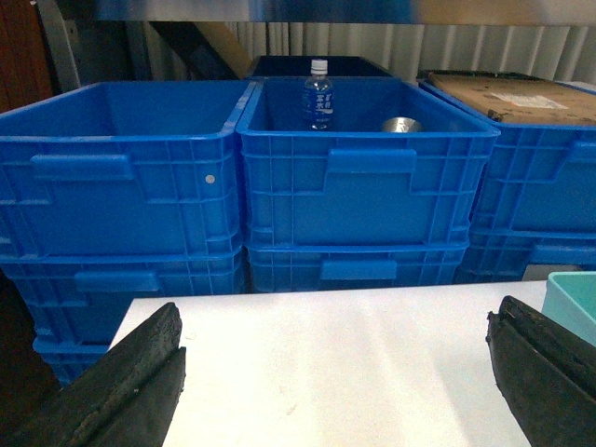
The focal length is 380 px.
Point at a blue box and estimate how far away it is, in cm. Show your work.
Pixel: (355, 183)
Edge pixels: (245, 162), (485, 162)
Size in pixels = 485 − 245 = 240 px
Actual size ≈ 29.5 cm
Depth = focal length × actual size ÷ size in pixels = 380 × 29.5 ÷ 240 = 46.7 cm
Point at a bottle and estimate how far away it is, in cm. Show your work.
Pixel: (318, 92)
Edge pixels: (303, 94), (332, 94)
Size in pixels = 332 − 303 = 29 px
Actual size ≈ 5.7 cm
Depth = focal length × actual size ÷ size in pixels = 380 × 5.7 ÷ 29 = 74.7 cm
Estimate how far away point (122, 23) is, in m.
0.939
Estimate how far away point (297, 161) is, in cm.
44.7
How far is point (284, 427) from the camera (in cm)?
34.3
